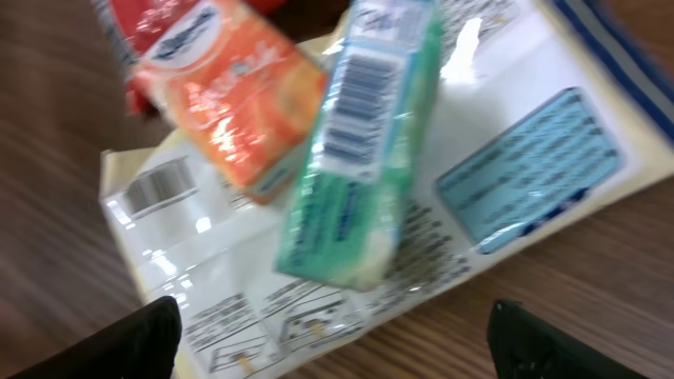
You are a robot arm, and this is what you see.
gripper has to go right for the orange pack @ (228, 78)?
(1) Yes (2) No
2
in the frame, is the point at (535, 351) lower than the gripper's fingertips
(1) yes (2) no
1
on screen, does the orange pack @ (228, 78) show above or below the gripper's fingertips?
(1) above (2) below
1
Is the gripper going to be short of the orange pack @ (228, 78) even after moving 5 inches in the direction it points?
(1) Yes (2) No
2
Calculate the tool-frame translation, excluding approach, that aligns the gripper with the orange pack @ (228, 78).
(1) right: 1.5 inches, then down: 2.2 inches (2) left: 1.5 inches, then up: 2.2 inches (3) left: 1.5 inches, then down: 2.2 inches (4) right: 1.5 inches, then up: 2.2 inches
2
